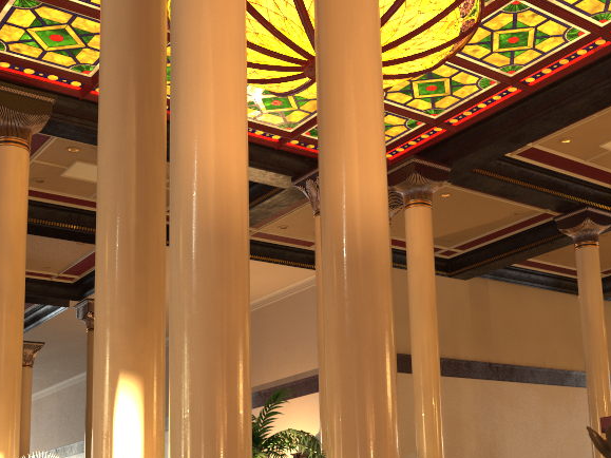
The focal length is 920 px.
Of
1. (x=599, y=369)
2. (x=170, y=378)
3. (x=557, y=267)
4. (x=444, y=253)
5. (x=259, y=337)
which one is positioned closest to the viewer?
(x=170, y=378)

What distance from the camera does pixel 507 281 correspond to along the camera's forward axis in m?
17.5

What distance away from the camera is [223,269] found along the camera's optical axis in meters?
4.00

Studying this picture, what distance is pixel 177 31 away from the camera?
440cm

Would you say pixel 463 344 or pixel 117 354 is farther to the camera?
pixel 463 344

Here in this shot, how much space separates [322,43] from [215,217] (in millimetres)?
1339

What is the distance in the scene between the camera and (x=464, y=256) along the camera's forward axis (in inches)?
656

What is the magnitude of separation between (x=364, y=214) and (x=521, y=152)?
27.1 feet

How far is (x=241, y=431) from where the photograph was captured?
12.5 ft

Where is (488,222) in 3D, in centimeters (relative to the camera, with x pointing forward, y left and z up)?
(1503, -301, 12)

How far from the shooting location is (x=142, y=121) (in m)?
4.97

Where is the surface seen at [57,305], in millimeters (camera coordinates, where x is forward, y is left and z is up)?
(18140, 4689, -1506)

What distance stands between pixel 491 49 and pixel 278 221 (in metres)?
5.71

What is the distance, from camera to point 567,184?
1323cm

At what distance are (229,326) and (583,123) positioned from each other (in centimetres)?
867

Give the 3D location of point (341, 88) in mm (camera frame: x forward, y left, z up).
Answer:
(4785, -183, 703)

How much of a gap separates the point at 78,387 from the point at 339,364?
80.3 feet

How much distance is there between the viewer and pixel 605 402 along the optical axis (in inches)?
502

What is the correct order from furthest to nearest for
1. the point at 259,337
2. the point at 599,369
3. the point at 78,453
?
the point at 78,453, the point at 259,337, the point at 599,369

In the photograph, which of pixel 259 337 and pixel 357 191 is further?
pixel 259 337

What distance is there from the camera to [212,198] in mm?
4088

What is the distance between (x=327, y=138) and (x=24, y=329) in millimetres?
16756
